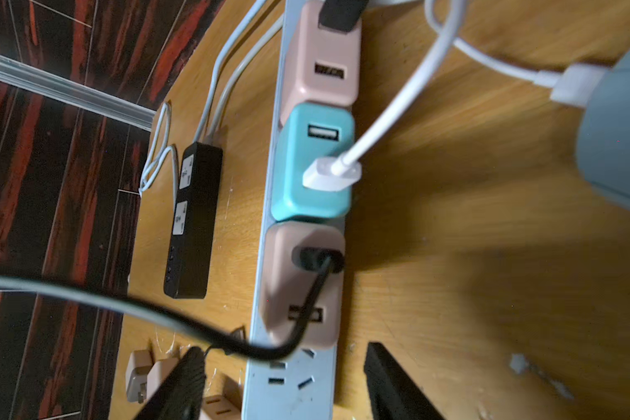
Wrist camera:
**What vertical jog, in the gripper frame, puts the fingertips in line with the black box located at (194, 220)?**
5.9 cm down.

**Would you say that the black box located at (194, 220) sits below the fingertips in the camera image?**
No.

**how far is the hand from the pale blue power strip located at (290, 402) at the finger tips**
5.7 cm.

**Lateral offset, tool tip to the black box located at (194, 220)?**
8.9 cm to the left.

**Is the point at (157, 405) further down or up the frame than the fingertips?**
Down.

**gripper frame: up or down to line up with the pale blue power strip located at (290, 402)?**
Down.

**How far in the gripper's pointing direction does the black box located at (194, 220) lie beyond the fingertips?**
18.8 cm.

